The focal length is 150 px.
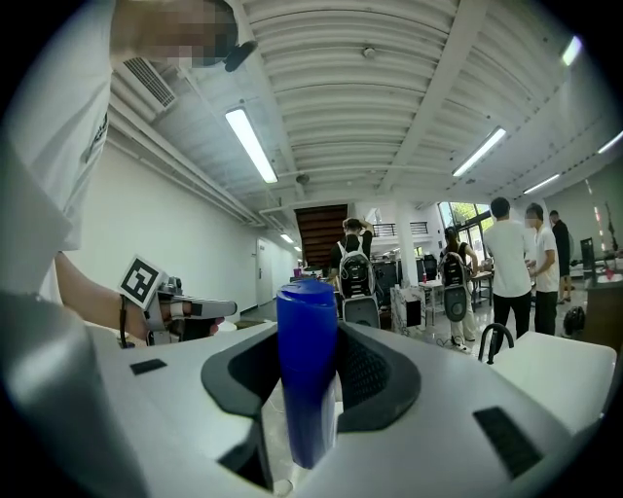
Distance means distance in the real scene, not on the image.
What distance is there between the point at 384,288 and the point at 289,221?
3035mm

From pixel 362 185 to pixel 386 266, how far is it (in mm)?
1774

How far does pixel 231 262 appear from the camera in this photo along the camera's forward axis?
2.915 metres

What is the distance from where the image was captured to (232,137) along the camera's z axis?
1.460 meters

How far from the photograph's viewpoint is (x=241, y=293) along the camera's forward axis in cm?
316.1

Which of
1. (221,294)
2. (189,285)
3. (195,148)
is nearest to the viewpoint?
(195,148)

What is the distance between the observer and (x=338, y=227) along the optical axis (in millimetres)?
3653

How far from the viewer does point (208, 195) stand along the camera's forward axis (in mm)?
2143

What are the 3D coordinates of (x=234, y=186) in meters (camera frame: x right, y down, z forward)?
(-1.491, -1.204, 2.501)

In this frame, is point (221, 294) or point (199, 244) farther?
point (221, 294)

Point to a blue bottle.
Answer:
[307,370]

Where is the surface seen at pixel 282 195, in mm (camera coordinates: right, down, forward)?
(-625, -1136, 3010)

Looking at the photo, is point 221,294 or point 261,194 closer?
point 221,294

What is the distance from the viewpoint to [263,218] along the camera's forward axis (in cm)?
356.1

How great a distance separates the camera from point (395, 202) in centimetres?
277.4

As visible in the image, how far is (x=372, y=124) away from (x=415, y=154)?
39.20 inches

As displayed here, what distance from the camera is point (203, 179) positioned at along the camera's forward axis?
1.662 m

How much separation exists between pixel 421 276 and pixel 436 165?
2.248 m
